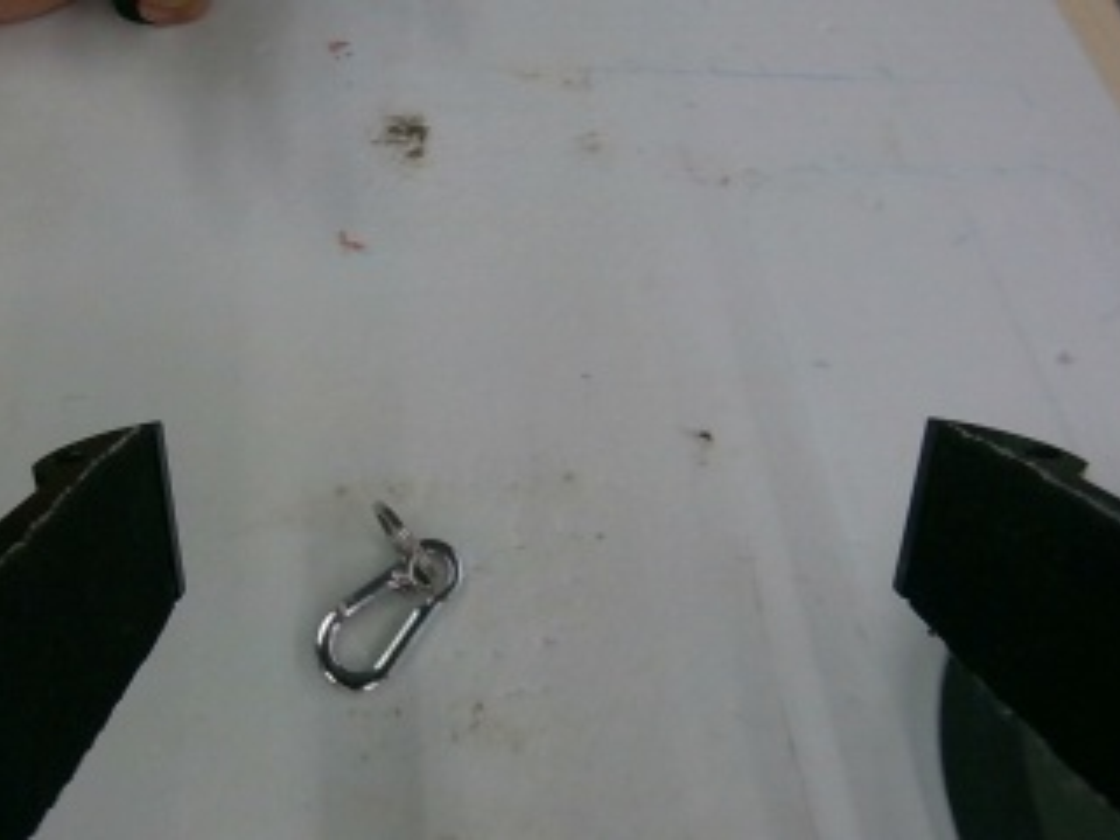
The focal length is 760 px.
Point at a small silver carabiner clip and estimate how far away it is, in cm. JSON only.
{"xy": [425, 572], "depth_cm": 21.8}
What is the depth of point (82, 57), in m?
0.286
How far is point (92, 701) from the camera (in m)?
0.076
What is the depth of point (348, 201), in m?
0.273
